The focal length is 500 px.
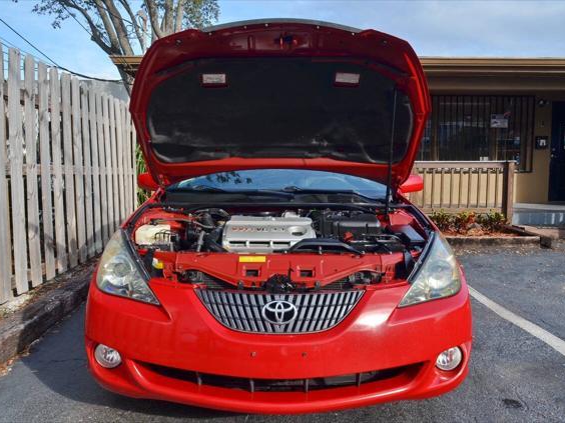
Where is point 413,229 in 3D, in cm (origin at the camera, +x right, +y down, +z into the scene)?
(86, 12, 329)

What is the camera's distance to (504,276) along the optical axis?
5.83 meters

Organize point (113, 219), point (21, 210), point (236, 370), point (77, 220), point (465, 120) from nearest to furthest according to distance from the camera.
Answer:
1. point (236, 370)
2. point (21, 210)
3. point (77, 220)
4. point (113, 219)
5. point (465, 120)

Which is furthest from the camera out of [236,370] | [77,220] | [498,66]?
[498,66]

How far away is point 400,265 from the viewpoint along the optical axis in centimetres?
264

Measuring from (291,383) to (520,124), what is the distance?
1065 centimetres

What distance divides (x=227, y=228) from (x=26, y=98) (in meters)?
2.78

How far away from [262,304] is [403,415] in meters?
1.03

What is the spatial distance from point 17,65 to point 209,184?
6.96 ft

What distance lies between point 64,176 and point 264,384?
13.3 ft

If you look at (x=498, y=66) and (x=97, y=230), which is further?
(x=498, y=66)

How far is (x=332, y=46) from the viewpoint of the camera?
3.05 m

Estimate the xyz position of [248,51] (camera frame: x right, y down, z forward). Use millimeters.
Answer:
(-209, -998, 3093)

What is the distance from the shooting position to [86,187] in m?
5.97

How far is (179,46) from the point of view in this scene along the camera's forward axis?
9.78 feet

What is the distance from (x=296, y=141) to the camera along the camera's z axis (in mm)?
3682

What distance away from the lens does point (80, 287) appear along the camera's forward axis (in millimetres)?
4695

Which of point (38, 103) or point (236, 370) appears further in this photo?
point (38, 103)

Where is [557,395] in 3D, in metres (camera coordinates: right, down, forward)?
(1.59, 1.06, 2.88)

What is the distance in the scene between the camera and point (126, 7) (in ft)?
46.5

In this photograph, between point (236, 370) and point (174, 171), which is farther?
point (174, 171)

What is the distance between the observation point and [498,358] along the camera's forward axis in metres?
3.42

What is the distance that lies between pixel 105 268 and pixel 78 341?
151cm
